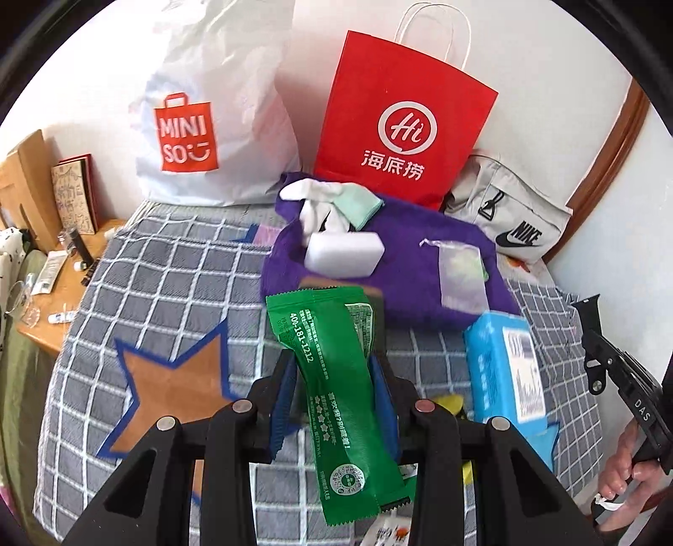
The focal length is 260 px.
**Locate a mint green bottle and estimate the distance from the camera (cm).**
This photo doesn't show any mint green bottle.

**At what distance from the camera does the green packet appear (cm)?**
Somewhere near 11.0 centimetres.

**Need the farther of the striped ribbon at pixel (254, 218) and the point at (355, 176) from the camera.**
No striped ribbon in view, so I can't say.

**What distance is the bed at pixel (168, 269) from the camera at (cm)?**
That's 26.4 centimetres.

